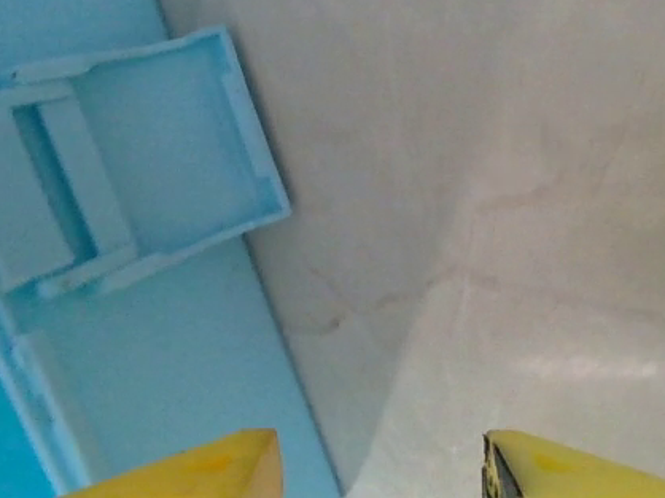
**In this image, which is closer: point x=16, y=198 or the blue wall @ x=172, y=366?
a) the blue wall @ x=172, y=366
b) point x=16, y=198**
b) point x=16, y=198

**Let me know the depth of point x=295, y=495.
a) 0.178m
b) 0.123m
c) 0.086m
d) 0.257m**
a) 0.178m

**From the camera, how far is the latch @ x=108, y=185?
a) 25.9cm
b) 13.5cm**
b) 13.5cm

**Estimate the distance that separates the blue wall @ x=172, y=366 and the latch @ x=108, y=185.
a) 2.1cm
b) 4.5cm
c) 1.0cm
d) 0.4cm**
b) 4.5cm

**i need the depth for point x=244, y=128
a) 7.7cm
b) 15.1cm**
b) 15.1cm

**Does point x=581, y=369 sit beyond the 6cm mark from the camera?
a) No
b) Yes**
b) Yes

